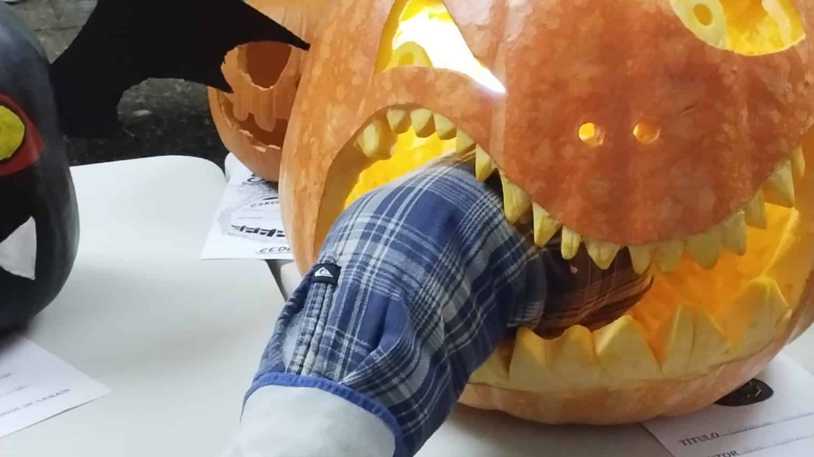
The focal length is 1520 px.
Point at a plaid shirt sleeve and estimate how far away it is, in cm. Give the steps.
Pixel: (426, 301)
Edges: (247, 394), (624, 264)
Apparent span = √((624 − 247)² + (394 − 264)²) = 399 px
Actual span ≈ 28.6 cm
Depth = focal length × actual span ÷ apparent span = 1520 × 28.6 ÷ 399 = 109.0 cm
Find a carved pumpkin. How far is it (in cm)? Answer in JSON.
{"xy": [601, 126], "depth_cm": 113.2}
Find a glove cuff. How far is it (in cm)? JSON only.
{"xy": [311, 444], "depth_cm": 98.9}
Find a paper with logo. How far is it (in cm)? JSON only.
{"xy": [777, 436], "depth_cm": 126.4}
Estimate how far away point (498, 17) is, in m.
1.153
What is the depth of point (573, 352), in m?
1.171
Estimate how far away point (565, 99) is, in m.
1.130
